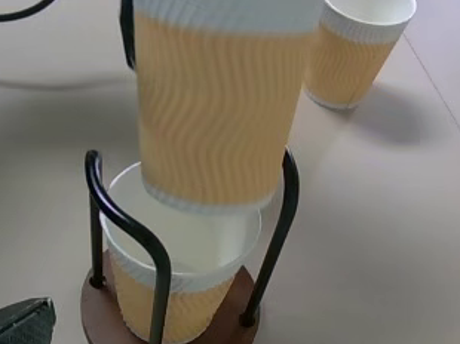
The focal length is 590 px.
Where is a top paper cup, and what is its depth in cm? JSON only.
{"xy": [224, 25], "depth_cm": 17.4}
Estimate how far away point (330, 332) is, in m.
0.349
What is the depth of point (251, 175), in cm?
21.5
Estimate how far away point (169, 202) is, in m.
0.225
